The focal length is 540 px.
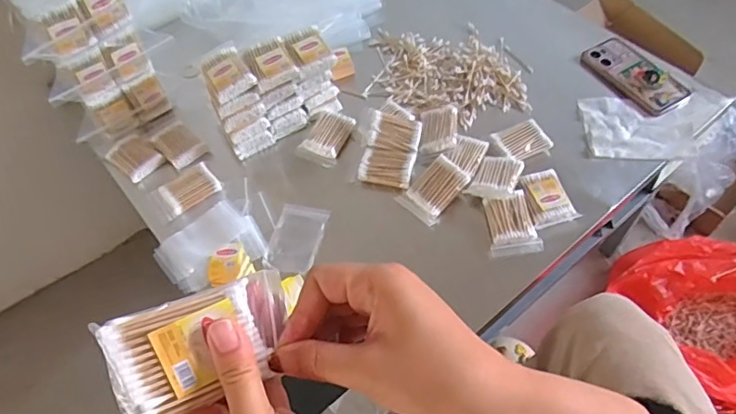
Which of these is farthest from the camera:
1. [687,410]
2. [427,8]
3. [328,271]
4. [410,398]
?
[427,8]

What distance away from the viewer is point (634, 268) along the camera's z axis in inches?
41.26

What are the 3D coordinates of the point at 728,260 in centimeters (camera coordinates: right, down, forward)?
(66.9, 9.9, 100.7)

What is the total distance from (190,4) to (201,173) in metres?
0.327

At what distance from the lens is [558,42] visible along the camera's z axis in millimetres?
895

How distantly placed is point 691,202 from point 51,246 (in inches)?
52.82

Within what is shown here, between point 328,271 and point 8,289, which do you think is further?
point 8,289

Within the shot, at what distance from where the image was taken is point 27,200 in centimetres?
109.1

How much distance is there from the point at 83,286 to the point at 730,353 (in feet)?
4.265

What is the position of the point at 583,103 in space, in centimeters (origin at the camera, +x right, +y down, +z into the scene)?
(31.9, -15.3, 80.2)

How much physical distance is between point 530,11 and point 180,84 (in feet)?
1.967

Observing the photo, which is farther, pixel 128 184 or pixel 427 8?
pixel 427 8

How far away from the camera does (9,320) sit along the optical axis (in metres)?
1.171

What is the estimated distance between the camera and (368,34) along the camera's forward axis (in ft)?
2.975

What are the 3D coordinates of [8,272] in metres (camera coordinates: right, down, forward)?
(-0.768, 0.140, 1.158)

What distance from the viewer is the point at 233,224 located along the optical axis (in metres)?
0.712

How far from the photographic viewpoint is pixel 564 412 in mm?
246

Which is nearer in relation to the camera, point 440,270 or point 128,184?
point 440,270

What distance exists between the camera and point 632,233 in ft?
3.776

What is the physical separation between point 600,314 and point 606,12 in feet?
3.562

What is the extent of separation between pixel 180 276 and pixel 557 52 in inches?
26.94

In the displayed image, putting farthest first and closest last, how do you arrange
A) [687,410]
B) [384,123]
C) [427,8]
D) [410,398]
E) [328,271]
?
[427,8]
[384,123]
[687,410]
[328,271]
[410,398]

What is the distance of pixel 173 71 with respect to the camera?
88.1 cm
